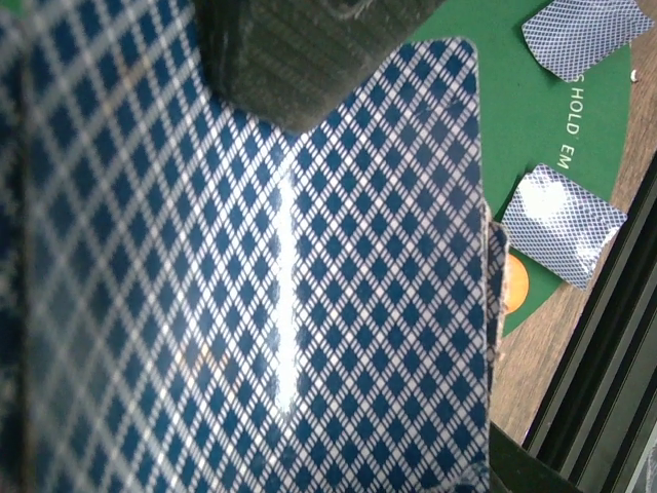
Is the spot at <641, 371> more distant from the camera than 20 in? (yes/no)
no
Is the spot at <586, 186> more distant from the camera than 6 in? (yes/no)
yes
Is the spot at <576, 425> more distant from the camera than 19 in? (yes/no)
no
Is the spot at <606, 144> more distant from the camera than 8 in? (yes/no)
yes
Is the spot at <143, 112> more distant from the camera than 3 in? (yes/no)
no
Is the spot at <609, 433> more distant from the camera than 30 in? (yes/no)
no
